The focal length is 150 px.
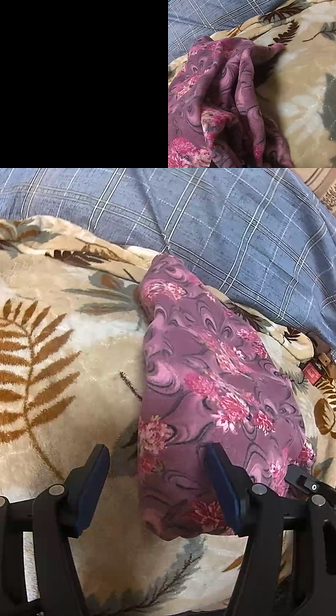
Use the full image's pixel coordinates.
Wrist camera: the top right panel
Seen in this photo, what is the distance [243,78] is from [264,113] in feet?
0.16

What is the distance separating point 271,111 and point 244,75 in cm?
5.0

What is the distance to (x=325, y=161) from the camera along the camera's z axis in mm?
98

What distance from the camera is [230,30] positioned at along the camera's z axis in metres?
0.40

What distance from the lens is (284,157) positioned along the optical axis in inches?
4.46

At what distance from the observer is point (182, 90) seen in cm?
20.6

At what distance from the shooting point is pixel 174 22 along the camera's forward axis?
439mm

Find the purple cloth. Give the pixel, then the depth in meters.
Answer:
[209, 107], 0.117 meters

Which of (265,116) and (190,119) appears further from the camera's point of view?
(265,116)

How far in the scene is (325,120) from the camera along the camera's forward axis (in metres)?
0.12

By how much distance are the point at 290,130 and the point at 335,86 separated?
63 mm

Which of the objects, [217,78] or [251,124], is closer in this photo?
[251,124]

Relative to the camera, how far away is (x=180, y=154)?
104mm

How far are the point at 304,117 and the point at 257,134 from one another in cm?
5.2

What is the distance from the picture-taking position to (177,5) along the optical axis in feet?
1.32

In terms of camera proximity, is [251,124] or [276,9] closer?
[251,124]

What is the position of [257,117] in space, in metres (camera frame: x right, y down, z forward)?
(0.005, 0.027, 0.115)

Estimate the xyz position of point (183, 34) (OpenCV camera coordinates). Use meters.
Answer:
(-0.226, -0.184, 0.454)
